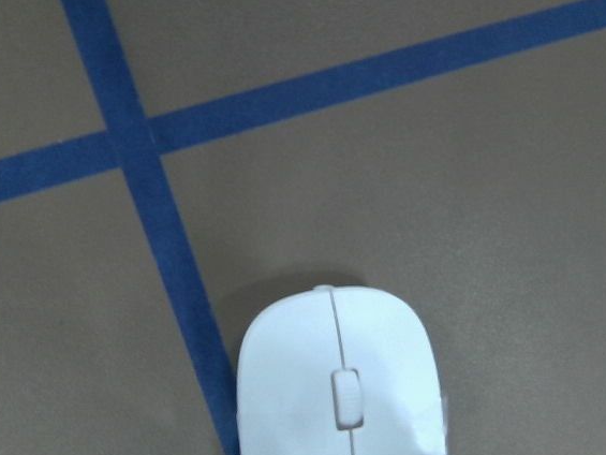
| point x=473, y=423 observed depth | 174 mm |
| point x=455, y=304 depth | 164 mm |
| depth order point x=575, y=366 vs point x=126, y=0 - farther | Point x=575, y=366 |
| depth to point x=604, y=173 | 168 mm |
